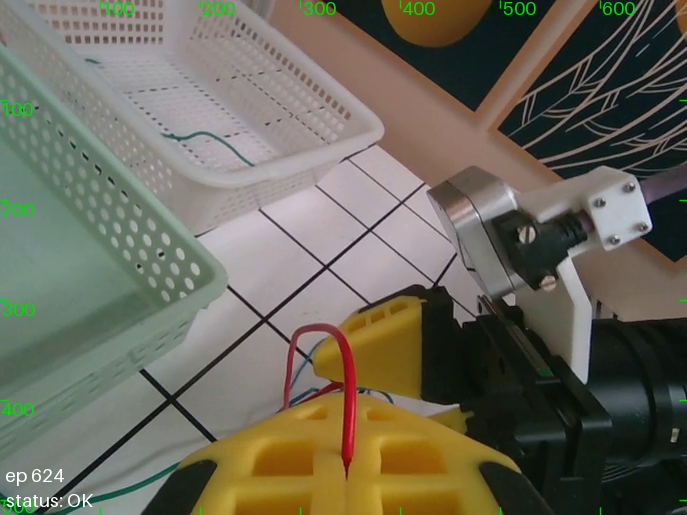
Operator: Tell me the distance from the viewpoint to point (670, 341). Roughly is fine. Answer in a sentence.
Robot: Its depth is about 17 cm.
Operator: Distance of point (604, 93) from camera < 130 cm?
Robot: Yes
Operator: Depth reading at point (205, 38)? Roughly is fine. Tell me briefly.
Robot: Maybe 53 cm.
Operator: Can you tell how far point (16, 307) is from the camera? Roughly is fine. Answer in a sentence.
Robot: Its depth is about 27 cm.
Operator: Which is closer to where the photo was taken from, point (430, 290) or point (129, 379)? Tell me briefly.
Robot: Closer: point (430, 290)
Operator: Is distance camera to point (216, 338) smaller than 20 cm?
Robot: No
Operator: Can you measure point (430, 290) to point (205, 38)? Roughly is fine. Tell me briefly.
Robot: Straight line: 48 cm.
